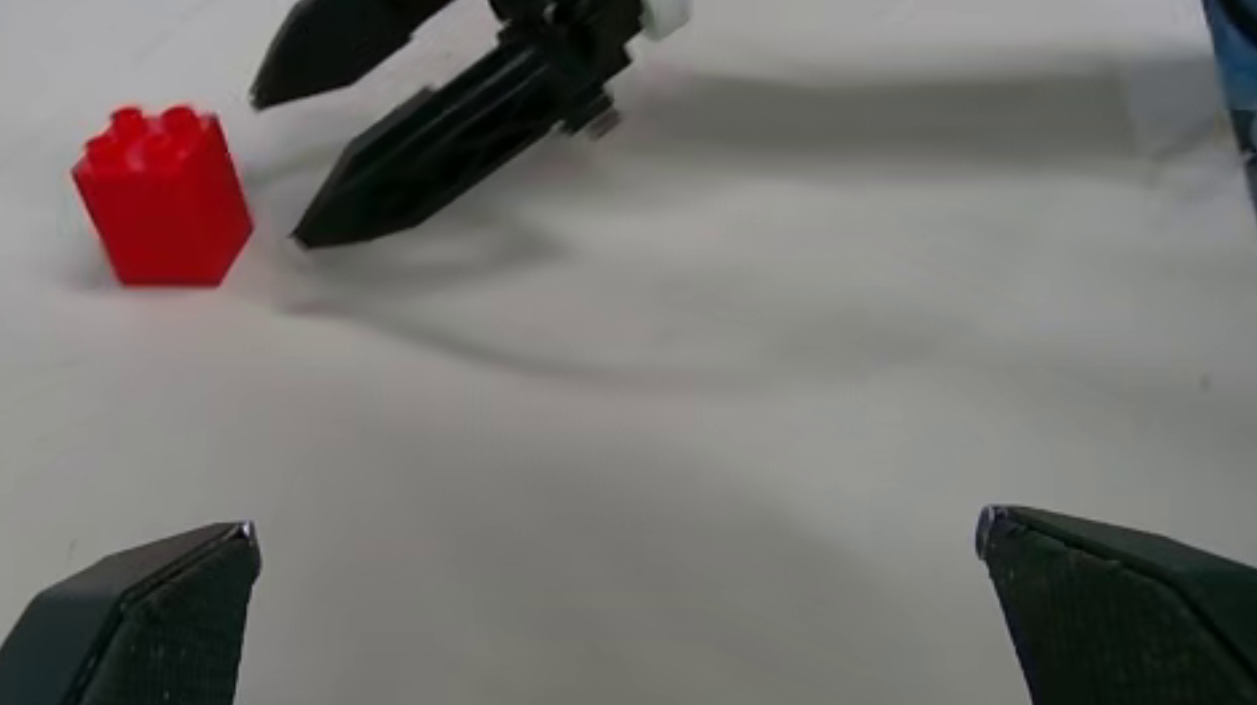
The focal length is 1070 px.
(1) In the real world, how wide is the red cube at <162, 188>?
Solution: 4.0 centimeters.
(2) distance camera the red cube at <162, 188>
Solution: 26.7 centimeters.
